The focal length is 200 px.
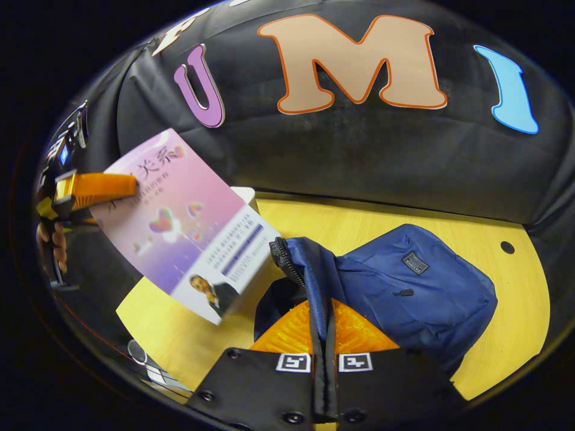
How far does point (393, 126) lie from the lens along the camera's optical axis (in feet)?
1.052

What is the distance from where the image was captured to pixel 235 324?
31.7cm

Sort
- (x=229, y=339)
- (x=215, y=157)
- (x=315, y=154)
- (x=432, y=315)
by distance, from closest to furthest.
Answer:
(x=432, y=315) → (x=229, y=339) → (x=315, y=154) → (x=215, y=157)

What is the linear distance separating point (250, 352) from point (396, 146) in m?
0.461

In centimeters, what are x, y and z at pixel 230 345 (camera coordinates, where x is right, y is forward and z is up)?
(-12.5, 27.8, -27.4)

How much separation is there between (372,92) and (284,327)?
42.9 cm

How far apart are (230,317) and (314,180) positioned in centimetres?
44.8

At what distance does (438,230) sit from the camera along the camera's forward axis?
408 mm

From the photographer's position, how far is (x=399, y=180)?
1.385 ft

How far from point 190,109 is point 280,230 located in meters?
0.516

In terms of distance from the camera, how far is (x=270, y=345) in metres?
0.077

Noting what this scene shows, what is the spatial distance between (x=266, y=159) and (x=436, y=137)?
44.4cm

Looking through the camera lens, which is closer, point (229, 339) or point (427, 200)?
point (229, 339)

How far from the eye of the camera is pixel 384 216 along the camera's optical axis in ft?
1.627

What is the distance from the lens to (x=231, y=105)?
16.26 inches

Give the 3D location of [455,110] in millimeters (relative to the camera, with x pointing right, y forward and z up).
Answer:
(320, 217, 254)

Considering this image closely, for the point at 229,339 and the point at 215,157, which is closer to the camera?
the point at 229,339

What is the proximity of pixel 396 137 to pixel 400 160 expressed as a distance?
0.068 meters

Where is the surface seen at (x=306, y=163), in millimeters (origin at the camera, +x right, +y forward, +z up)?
(48, 494, 159)

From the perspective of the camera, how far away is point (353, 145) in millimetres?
399

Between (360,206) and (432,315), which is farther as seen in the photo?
(360,206)

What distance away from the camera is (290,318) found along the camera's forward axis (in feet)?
0.347

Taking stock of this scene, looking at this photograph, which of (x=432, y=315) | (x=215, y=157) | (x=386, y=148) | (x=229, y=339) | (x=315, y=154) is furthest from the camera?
(x=215, y=157)
